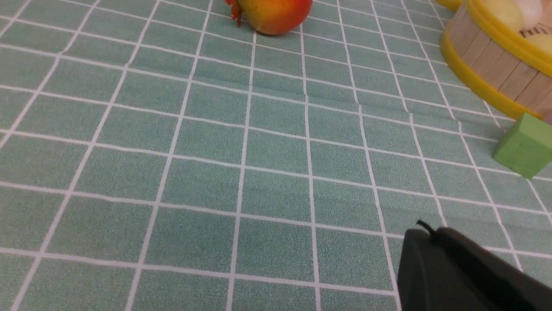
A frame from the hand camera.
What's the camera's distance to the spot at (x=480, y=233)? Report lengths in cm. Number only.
27.0
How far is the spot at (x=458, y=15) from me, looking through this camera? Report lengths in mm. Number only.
438
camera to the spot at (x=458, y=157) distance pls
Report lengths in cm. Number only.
32.2
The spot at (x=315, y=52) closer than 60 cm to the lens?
yes
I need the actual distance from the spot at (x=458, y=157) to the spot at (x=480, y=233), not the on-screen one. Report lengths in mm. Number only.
74
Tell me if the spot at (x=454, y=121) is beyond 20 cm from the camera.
yes
